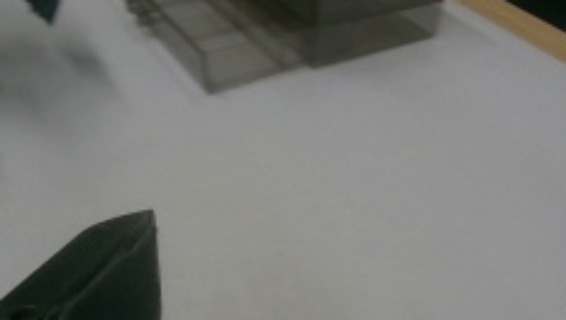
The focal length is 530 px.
Which has the lower depth value, the spot at [562, 260] or the spot at [340, 13]?
Answer:
the spot at [562, 260]
The box seen at [289, 3] further away than the spot at [25, 155]? (Y/N)
Answer:
Y
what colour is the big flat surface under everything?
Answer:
White or light grey
Tell me the distance from the viewpoint to the spot at [201, 233].
Answer:
282 millimetres
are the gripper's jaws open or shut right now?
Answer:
The jaws are open, with a wide gap between them.
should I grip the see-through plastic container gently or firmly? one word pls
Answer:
Gently
